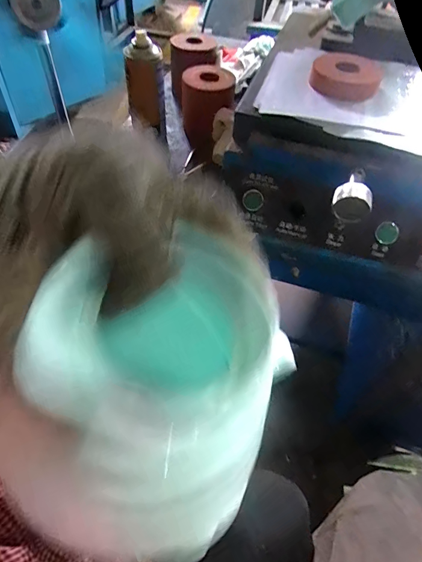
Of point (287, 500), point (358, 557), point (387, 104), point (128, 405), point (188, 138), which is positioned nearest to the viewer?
point (128, 405)

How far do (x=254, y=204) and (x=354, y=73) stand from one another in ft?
0.805

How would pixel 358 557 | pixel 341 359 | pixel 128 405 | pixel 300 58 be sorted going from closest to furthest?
pixel 128 405
pixel 358 557
pixel 300 58
pixel 341 359

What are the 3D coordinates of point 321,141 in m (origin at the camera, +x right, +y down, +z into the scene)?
(0.141, -0.178, 0.475)

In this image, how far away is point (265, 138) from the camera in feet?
1.628

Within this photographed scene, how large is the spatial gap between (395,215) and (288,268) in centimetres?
16.1

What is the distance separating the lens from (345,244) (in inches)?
20.36

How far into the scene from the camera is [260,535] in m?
0.375

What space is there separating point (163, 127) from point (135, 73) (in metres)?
0.146

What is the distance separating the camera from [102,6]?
6.570 feet

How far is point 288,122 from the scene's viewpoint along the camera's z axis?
48.3cm

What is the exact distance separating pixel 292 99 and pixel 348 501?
566 mm

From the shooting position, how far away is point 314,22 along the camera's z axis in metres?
0.681

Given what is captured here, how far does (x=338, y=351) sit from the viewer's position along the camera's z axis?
107.3 cm

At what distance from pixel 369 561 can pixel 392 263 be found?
381 mm

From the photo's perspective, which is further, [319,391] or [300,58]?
[319,391]

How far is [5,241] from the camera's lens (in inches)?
4.79

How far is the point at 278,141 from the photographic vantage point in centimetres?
49.4

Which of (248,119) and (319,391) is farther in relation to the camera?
(319,391)

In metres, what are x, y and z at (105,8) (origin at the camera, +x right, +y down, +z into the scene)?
(-0.587, -1.509, 2.064)

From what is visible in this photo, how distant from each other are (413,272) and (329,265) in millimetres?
112

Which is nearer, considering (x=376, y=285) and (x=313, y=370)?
(x=376, y=285)

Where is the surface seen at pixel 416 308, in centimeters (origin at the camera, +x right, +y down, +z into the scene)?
(29.7, 3.9, 54.1)
